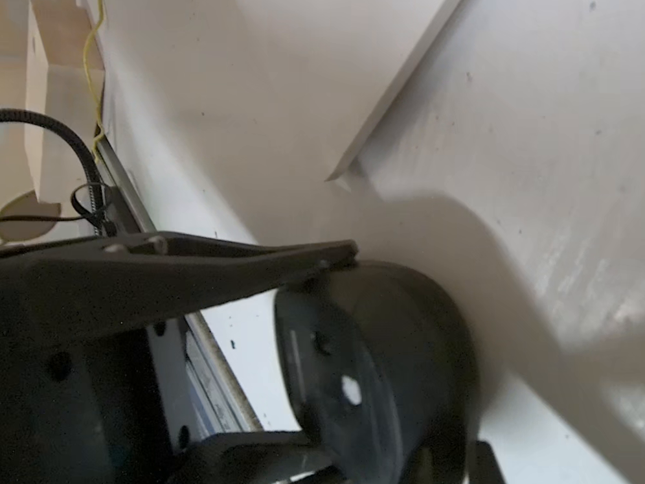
1. Compute the depth of the point at (215, 277) in camera coordinates. In centimeters, please. Roughly is fine. Don't use digits.
Thirteen centimetres
2. Is the distance from the camera to the point at (429, 376) smaller than the distance from the camera to the point at (619, 124)? Return a boolean.
False
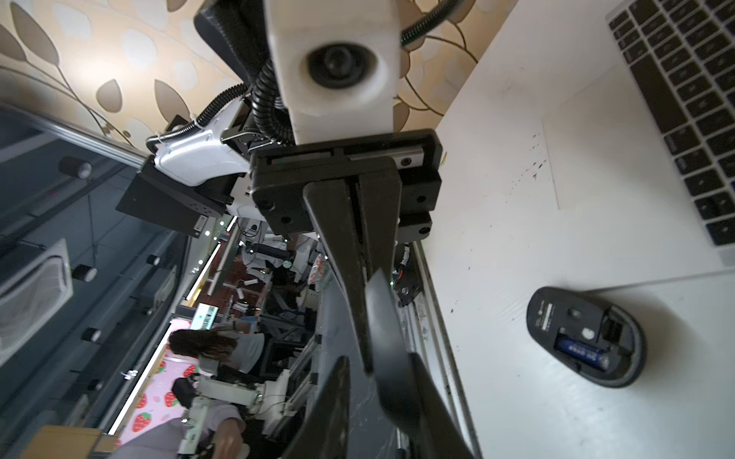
3. Compute the depth of the point at (456, 257) in camera coordinates. In centimeters, please. Roughly is fine. Don't use digits.
Forty-one centimetres
4. Is the distance from the camera to the point at (660, 278) smaller than the distance from the camera to the point at (271, 155)? Return a boolean.
False
